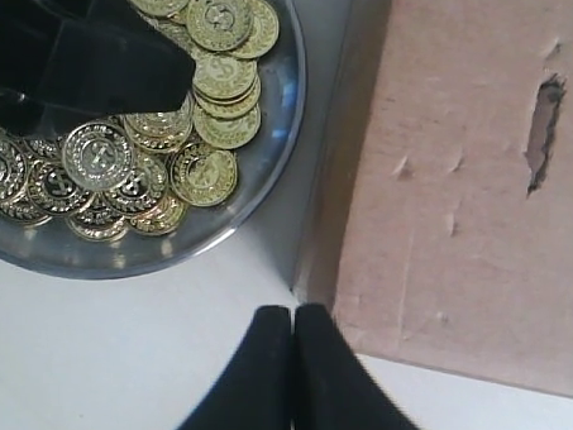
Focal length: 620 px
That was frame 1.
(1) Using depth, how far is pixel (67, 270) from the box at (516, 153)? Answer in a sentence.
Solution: The vector from pixel (67, 270) to the box at (516, 153) has a length of 21.2 cm.
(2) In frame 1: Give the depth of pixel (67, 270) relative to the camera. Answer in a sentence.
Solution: The camera sees pixel (67, 270) at a depth of 30.7 cm.
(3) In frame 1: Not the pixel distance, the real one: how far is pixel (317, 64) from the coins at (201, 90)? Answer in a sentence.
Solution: As the crow flies, pixel (317, 64) to the coins at (201, 90) is 6.5 cm.
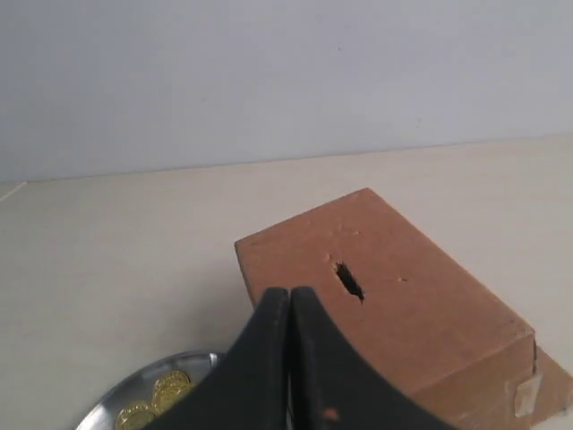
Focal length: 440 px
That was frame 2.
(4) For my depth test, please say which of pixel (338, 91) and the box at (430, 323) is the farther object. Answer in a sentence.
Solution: Ranking pixel (338, 91) and the box at (430, 323) by depth, the farther comes out as pixel (338, 91).
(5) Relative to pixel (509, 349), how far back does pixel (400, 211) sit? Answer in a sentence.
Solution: Subtracting the depth of pixel (509, 349) from that of pixel (400, 211) gives 30.5 cm.
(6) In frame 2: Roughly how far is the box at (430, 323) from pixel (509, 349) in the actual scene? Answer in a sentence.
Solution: The Euclidean distance from the box at (430, 323) to pixel (509, 349) measures 4.2 cm.
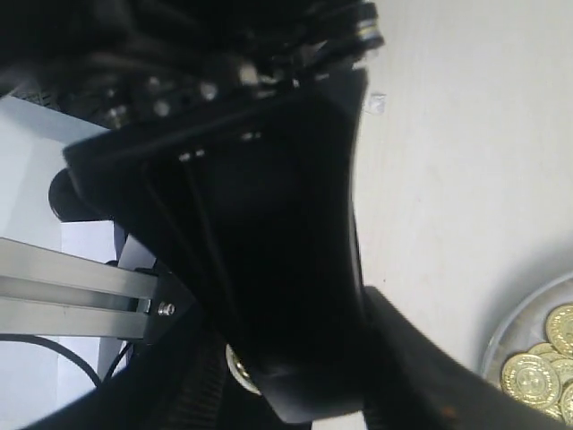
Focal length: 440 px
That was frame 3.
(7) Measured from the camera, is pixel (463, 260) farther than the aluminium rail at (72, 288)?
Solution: yes
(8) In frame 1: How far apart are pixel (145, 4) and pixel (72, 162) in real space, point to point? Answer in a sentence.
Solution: A straight line from pixel (145, 4) to pixel (72, 162) would be 8.7 cm long.
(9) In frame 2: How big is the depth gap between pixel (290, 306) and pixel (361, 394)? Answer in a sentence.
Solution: Pixel (290, 306) is more remote from the camera than pixel (361, 394) by 3.3 cm.
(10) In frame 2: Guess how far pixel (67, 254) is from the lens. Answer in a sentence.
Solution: Seen from the camera, pixel (67, 254) lies at a depth of 67.3 cm.
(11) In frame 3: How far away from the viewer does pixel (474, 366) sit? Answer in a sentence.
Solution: The z-distance from the camera to pixel (474, 366) is 30.5 cm.
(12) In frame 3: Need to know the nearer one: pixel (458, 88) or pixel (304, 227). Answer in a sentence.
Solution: Depth-wise, of pixel (458, 88) and pixel (304, 227), the nearer is pixel (304, 227).
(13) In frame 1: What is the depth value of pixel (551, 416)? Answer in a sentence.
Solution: Pixel (551, 416) sits 34.3 cm from the camera.
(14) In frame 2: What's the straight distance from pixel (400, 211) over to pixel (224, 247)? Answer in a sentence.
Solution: Pixel (224, 247) lies at a distance from pixel (400, 211) of about 23.0 cm.
